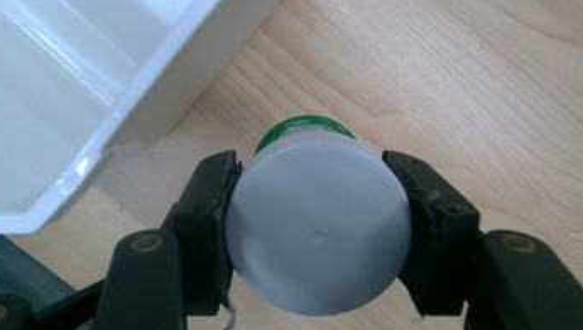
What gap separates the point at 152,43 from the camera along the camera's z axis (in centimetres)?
22.7

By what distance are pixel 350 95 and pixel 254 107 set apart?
0.062m

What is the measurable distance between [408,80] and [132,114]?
0.564 ft

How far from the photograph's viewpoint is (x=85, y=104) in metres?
0.235

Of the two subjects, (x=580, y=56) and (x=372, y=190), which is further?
(x=580, y=56)

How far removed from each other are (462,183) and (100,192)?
0.808 feet

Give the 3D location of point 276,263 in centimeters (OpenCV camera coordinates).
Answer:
(-0.3, 2.2, 8.2)

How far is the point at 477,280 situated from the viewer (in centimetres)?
7.2

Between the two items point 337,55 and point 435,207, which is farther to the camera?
point 337,55

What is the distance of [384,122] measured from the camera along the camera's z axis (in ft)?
0.771

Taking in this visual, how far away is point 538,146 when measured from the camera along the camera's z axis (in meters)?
0.235

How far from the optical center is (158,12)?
223 millimetres

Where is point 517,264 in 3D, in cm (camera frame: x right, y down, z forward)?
(3.9, 1.7, 6.4)

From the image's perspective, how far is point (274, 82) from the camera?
232mm

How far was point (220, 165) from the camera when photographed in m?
0.094

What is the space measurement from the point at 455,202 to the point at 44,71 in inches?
9.85

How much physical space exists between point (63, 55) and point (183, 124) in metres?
0.088

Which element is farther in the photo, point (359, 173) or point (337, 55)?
point (337, 55)

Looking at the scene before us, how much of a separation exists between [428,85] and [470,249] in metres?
0.174

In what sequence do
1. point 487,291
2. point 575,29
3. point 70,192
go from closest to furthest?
point 487,291 < point 70,192 < point 575,29

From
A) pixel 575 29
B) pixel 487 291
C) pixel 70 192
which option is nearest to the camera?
pixel 487 291

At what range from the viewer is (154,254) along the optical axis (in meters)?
0.065

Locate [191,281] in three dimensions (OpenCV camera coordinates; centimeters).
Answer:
(-2.1, 2.4, 7.5)
